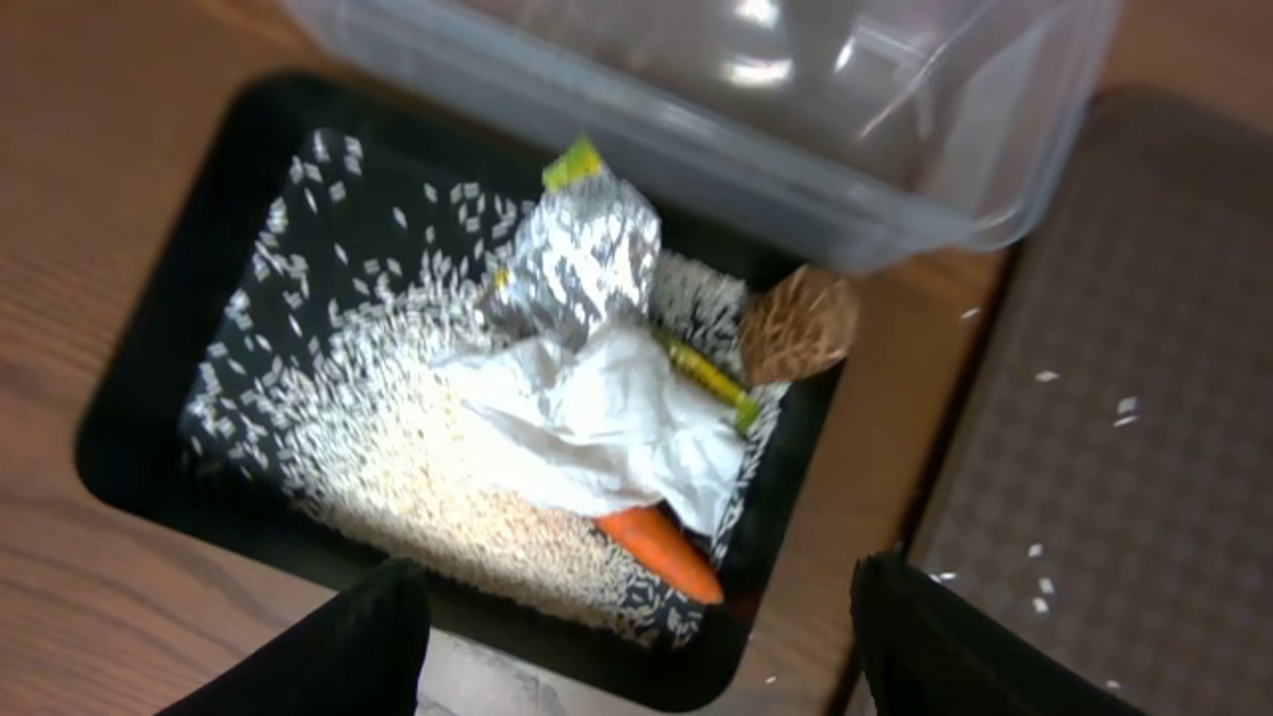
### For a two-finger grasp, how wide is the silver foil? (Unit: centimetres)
6.2 centimeters.

